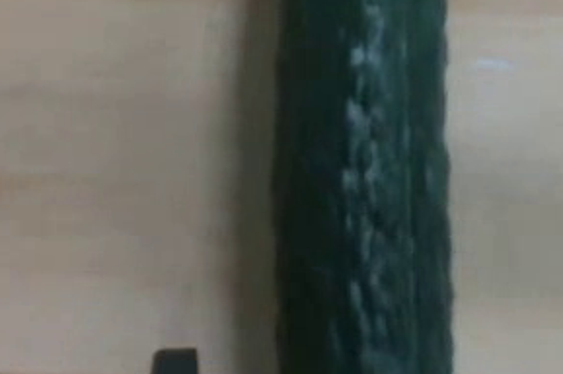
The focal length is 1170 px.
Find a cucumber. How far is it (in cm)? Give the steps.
Position in the image: (361, 162)
Edges: (273, 161), (446, 160)
Size in the image = sqrt((446 - 273)**2 + (161 - 160)**2) = 173 px
Actual size ~ 3.7 cm
Distance = focal length * actual size / size in the image = 1170 * 3.7 / 173 = 25.0 cm
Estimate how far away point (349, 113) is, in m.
0.24
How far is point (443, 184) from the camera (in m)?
0.25
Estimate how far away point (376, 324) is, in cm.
23.0
